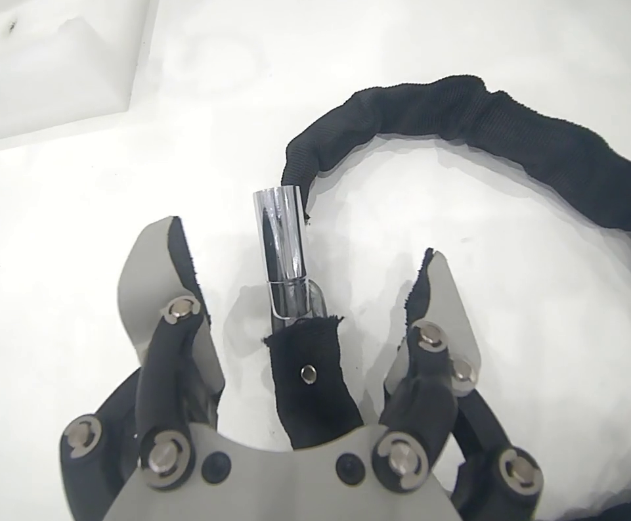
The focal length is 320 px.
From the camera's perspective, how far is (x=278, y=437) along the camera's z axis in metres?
0.131

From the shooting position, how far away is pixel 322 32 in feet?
0.622

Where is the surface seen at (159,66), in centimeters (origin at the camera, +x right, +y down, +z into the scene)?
(-10.8, -13.5, 20.1)

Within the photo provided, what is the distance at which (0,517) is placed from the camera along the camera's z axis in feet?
0.435

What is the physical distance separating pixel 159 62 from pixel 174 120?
0.191 ft

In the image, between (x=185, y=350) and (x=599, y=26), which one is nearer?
(x=185, y=350)

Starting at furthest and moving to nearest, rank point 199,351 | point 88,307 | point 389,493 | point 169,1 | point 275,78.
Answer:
point 169,1 > point 275,78 > point 88,307 > point 199,351 > point 389,493

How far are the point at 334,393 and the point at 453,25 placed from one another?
8.24 inches

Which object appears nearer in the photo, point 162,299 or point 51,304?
point 162,299

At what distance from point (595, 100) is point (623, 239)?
7.4cm

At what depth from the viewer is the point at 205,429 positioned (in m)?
0.065

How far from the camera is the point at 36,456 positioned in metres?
0.139

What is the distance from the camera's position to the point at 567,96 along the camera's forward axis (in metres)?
0.158

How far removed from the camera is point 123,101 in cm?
19.0

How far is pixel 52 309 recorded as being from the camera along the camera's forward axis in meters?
0.160

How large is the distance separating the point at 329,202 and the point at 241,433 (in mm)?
112

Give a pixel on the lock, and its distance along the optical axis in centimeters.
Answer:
(541, 158), 13.3 centimeters

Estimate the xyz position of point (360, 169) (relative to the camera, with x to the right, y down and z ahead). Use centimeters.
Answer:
(2.3, -4.6, 16.1)
